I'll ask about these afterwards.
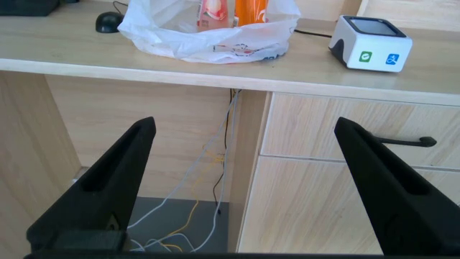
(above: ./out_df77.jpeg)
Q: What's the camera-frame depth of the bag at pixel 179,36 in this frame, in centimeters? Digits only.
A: 31.1
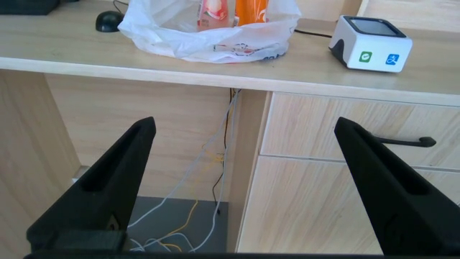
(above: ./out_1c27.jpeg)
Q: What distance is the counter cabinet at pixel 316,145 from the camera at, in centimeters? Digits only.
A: 44.0
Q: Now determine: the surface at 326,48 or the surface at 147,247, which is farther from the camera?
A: surface at 147,247
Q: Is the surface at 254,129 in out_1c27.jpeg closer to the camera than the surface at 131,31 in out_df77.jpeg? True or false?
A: False
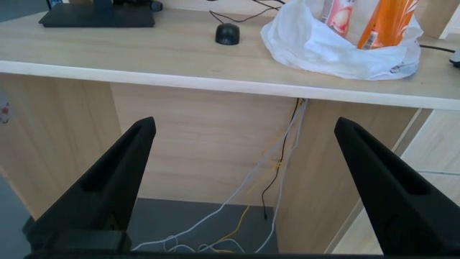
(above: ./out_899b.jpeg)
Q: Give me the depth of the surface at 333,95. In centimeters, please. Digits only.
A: 35.9
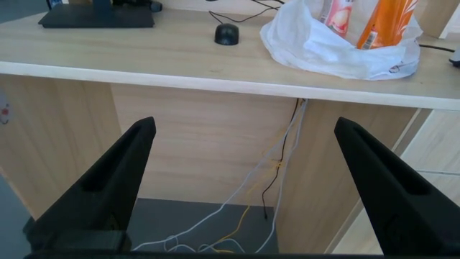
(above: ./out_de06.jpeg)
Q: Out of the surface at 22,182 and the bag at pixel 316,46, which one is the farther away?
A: surface at 22,182
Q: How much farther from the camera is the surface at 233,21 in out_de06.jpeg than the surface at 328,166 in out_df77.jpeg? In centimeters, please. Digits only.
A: 19.4
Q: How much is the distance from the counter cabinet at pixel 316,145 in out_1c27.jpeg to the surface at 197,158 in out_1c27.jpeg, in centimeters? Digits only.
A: 75.5
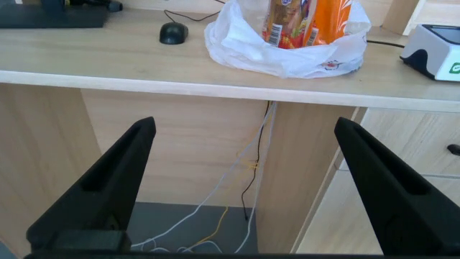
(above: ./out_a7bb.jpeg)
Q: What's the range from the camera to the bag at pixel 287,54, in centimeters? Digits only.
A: 31.5
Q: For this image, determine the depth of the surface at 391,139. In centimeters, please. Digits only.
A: 40.5
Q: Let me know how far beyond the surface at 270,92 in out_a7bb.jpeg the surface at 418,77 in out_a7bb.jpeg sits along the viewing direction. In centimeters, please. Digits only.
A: 8.0
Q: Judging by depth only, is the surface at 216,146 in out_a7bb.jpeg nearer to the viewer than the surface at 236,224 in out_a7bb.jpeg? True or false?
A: True
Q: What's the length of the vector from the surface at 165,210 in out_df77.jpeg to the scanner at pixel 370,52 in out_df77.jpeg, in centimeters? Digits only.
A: 115.5
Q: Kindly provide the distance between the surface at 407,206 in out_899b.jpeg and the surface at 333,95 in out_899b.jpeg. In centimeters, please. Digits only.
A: 30.7
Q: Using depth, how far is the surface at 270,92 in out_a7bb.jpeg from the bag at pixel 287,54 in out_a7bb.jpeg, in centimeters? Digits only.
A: 5.7
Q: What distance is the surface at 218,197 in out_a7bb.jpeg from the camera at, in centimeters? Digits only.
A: 125.1
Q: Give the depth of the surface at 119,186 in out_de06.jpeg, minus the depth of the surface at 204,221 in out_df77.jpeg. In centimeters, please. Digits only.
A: -112.6
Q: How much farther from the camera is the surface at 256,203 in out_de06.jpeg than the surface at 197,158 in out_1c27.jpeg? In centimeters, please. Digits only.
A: 17.3
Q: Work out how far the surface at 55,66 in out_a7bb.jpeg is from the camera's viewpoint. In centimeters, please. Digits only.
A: 35.3
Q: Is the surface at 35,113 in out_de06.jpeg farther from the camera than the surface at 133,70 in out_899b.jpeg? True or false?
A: True
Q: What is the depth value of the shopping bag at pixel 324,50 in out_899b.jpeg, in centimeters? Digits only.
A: 33.2
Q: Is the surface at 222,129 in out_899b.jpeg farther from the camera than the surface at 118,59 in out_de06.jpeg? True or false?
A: True
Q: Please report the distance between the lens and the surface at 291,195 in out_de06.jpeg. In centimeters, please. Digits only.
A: 100.6
